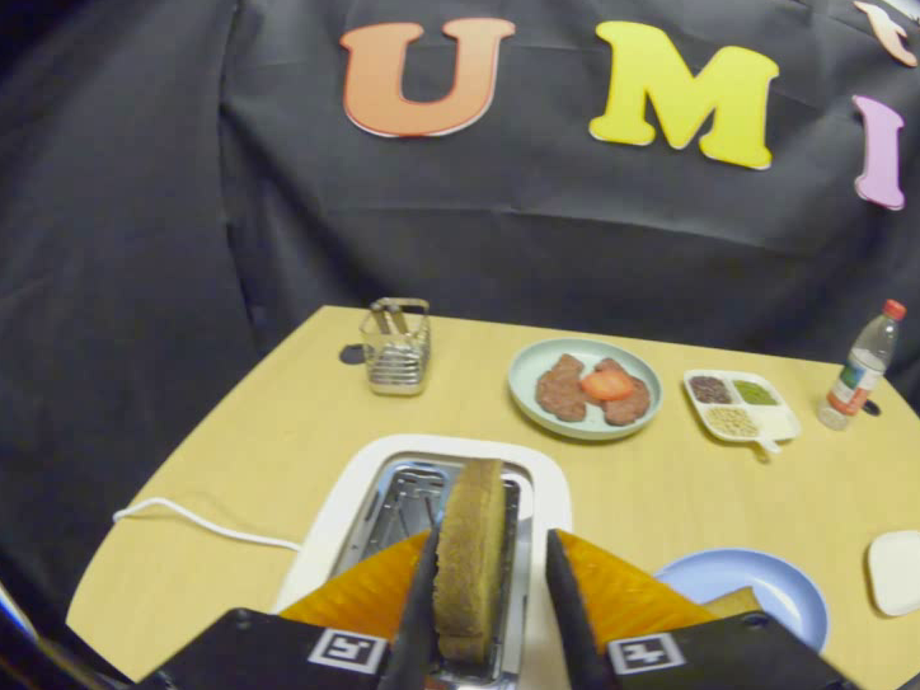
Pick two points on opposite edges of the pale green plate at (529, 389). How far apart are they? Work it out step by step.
True size: about 20.1 cm
Edges: (511, 390), (662, 390)
Size in pixels = 662 - 511 = 151 px
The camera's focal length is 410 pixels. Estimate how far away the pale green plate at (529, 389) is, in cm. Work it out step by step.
Depth = focal length * true size / size in pixels = 410 * 20.1 / 151 = 54.6 cm
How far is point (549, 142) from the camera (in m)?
0.622
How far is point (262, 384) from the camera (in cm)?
51.6
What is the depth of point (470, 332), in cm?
68.4
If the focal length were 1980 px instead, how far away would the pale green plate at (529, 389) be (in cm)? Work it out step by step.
Depth = focal length * true size / size in pixels = 1980 * 20.1 / 151 = 263.6 cm
